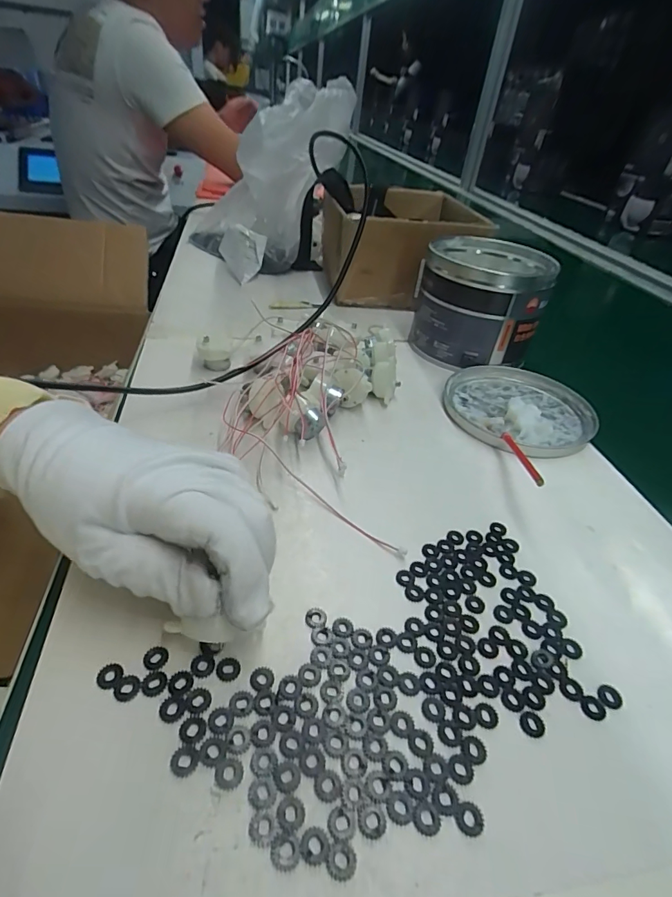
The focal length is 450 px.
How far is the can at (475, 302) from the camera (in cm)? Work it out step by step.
Opposite edges: (415, 299), (549, 299)
True size: about 14.3 cm
Size in the image = 549 - 415 = 134 px
Distance from the camera = focal length * true size / size in the image = 450 * 14.3 / 134 = 48.0 cm
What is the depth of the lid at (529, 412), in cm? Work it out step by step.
Opposite edges: (442, 390), (596, 434)
True size: about 14.6 cm
Size in the image = sqrt((596 - 442)^2 + (434 - 390)^2) = 160 px
Distance from the camera = focal length * true size / size in the image = 450 * 14.6 / 160 = 41.1 cm
